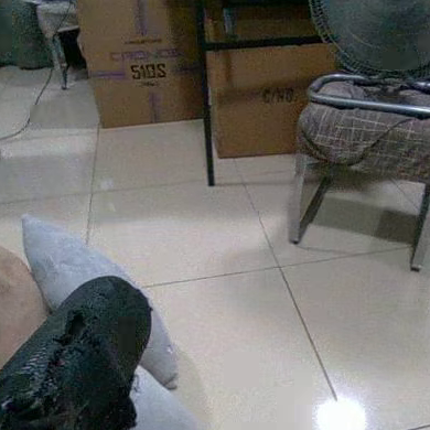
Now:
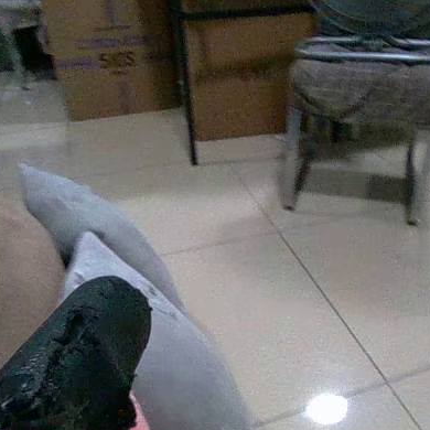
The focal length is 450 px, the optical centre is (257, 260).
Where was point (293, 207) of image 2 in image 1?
[299, 242]
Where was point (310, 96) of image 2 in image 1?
[316, 143]
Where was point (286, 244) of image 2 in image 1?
[284, 281]
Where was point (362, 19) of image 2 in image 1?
[377, 63]
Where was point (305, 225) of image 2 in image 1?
[307, 262]
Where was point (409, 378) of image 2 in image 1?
out of view
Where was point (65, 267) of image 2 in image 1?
hidden
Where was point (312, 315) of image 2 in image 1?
[296, 364]
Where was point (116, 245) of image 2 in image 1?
hidden
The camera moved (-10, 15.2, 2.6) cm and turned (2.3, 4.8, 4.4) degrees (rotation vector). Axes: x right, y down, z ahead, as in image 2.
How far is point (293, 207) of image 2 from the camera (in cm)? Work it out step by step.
Same point in image 1: (299, 242)
Lens distortion: small
With the camera's turn undone = (299, 242) rotated by (-2.3, -4.8, -4.4) degrees = (260, 258)
Parallax in y = 258 - 207 = 51 px
Pixels from centre = 258 - 260 = -2 px
Depth = (focal length × move down - pixels from centre × move ahead) / parallax = (450 × 15.2 - (-2) × 2.6) / 51 = (6840 - (-5.2)) / 51 = 6845.2 / 51 = 134.2 cm
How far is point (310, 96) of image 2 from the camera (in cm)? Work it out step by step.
Same point in image 1: (316, 143)
Lens distortion: small
With the camera's turn undone = (316, 143) rotated by (-2.3, -4.8, -4.4) degrees = (269, 160)
Parallax in y = 160 - 96 = 64 px
Pixels from centre = 160 - 260 = -100 px
Depth = (focal length × move down - pixels from centre × move ahead) / parallax = (450 × 15.2 - (-100) × 2.6) / 64 = (6840 - (-260)) / 64 = 7100 / 64 = 110.9 cm
